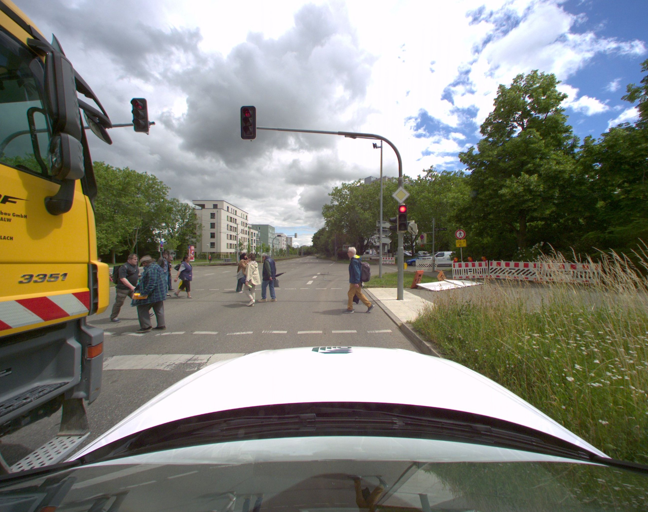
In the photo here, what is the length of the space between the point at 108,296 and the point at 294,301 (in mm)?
6409

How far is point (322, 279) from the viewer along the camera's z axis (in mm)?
14920

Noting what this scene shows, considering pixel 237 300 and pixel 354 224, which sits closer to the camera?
pixel 237 300

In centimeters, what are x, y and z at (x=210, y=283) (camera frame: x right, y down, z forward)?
(-661, 160, 1354)

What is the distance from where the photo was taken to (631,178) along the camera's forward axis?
36.8ft

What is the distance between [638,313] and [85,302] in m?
5.91

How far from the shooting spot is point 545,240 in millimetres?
15657

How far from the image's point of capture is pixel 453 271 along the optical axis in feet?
65.1

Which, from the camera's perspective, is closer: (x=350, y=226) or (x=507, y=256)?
(x=507, y=256)

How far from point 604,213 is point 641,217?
46.1 inches

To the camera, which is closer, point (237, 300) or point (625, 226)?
point (237, 300)

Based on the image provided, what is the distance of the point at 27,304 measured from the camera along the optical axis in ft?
4.52

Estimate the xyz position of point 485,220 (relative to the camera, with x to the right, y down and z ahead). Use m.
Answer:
(12.15, -2.58, 18.79)

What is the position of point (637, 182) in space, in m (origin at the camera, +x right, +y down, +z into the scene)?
(13.52, -3.13, 10.62)

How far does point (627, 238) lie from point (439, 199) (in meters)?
19.7

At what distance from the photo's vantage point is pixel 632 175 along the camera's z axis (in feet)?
36.0

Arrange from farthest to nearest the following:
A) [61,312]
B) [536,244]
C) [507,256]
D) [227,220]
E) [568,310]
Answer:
[227,220], [507,256], [536,244], [568,310], [61,312]

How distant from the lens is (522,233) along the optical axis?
15.2m

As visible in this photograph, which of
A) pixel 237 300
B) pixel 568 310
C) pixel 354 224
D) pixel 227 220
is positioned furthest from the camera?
pixel 227 220

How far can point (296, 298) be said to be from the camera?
847cm

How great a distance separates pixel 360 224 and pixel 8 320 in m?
41.3

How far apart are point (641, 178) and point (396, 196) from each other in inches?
459

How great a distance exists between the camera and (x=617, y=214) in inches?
523
